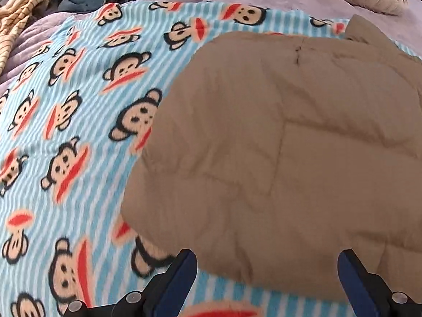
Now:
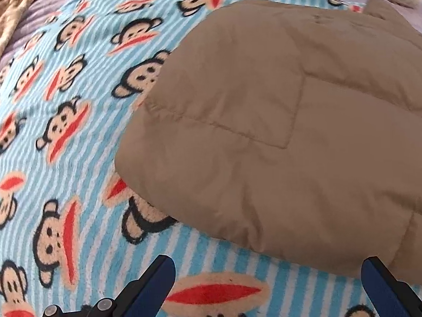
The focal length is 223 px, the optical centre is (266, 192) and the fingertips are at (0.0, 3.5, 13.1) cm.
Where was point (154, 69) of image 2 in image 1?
[146, 110]
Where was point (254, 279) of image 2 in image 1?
[250, 305]
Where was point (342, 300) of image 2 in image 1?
out of view
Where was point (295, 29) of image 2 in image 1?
[276, 74]
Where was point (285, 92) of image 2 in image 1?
[268, 141]
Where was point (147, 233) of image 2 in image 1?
[155, 269]
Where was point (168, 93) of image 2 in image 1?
[163, 146]
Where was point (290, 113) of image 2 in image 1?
[272, 162]
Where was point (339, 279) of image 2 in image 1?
[325, 302]
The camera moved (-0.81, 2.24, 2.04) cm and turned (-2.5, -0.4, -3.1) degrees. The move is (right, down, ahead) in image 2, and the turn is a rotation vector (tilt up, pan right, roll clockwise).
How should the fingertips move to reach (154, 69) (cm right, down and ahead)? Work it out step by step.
Same point in image 1: (146, 110)
Lens distortion: too large to triangulate
Depth ≈ 19.1 cm
Right of the camera ≈ -12.1 cm
Down from the camera ≈ -13.2 cm
From the fingertips = (right, down, depth) - fingertips = (-12.1, -13.2, 19.1) - (0.0, 3.5, 13.1) = (-12.1, -16.7, 6.0) cm
Would closing now pinch that exact spot? no
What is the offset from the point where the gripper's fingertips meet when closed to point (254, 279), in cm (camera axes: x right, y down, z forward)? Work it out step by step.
Same point in image 1: (250, 305)
Lens distortion: too large to triangulate
Depth ≈ 14.8 cm
Right of the camera ≈ -0.8 cm
Down from the camera ≈ 6.0 cm
From the fingertips = (right, down, depth) - fingertips = (-0.8, 6.0, 14.8) - (0.0, 3.5, 13.1) = (-0.8, 2.5, 1.7) cm
Would closing now pinch that exact spot? no
